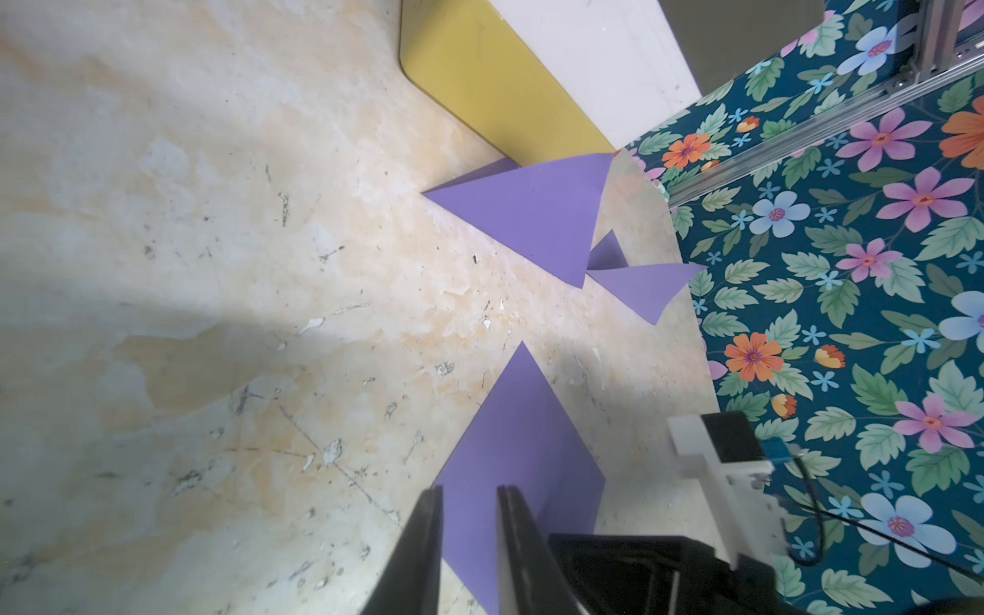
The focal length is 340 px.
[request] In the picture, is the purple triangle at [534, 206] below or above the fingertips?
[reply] Above
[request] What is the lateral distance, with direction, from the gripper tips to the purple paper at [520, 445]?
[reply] Right by 3.0 cm
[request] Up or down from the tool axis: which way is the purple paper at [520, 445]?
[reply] Down
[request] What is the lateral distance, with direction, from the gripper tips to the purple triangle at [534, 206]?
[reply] Right by 4.4 cm
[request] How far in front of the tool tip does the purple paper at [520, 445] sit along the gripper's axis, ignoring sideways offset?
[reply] About 11.2 cm
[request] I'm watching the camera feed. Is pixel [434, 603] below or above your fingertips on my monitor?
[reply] Below
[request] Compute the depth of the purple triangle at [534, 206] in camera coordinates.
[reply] About 26.5 cm
